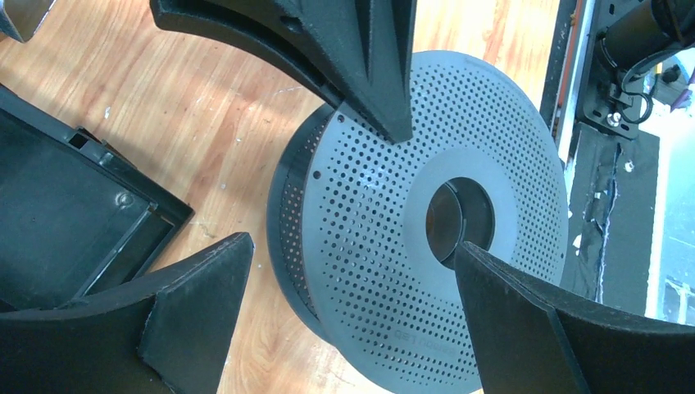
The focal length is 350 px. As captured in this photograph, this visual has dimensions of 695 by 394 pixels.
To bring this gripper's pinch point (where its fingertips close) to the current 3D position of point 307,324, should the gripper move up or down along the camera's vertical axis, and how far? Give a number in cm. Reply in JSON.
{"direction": "down", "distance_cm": 6.6}

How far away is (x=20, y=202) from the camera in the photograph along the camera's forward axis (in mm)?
240

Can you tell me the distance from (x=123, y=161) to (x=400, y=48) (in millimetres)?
160

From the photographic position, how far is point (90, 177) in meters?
0.252

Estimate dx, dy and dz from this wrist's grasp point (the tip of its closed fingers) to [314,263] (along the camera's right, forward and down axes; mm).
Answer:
(-17, 13, 10)

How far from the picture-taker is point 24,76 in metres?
0.259

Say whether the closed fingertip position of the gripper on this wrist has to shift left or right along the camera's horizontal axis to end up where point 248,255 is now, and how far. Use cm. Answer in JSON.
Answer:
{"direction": "left", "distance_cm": 4.4}

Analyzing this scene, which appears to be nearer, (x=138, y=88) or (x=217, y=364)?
(x=217, y=364)

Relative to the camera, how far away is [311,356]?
0.260 m

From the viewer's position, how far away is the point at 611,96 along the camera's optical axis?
369 millimetres

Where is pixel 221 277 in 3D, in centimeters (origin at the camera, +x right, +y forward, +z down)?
(-4.4, 11.9, 2.6)

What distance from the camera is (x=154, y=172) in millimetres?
265

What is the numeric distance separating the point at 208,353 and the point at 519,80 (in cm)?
37.5

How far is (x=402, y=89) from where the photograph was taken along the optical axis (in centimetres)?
17.6

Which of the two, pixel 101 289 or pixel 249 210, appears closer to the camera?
pixel 101 289

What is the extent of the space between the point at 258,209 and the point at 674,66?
0.501 metres

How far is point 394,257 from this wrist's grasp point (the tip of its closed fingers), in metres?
0.041

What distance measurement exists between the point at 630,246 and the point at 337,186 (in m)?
0.333

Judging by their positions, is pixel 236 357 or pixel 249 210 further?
pixel 249 210

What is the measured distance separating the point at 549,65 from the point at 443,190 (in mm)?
266

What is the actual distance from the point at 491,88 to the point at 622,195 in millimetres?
246

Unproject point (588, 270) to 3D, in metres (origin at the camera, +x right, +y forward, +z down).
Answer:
(0.220, 0.328, 0.065)

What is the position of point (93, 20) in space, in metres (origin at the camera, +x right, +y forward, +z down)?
(-0.209, 0.280, -0.144)

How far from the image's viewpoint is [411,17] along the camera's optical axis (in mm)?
161

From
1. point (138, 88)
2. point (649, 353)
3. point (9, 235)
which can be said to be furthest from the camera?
point (138, 88)

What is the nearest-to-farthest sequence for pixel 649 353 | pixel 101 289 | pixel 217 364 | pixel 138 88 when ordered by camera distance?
pixel 649 353 < pixel 217 364 < pixel 101 289 < pixel 138 88

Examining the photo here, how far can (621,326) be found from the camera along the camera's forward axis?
61mm
